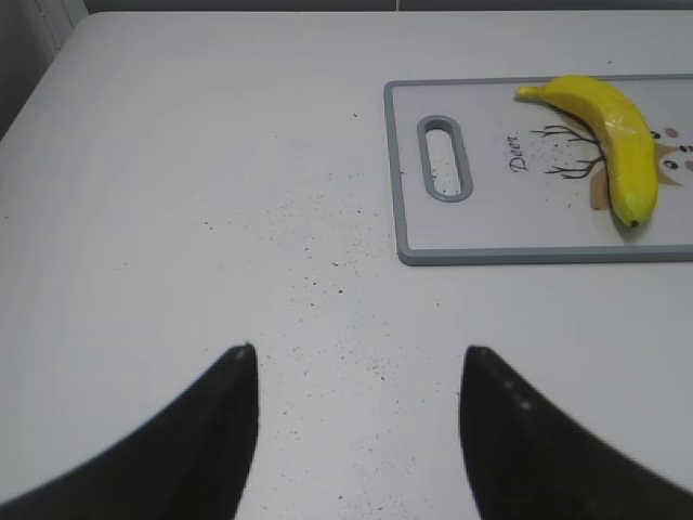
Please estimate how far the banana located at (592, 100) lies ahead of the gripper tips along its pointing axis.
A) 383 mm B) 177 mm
A

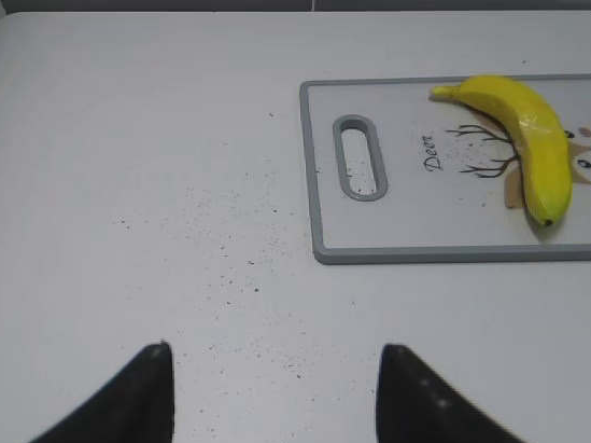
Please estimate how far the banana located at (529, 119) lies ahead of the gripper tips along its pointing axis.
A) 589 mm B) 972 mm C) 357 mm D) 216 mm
C

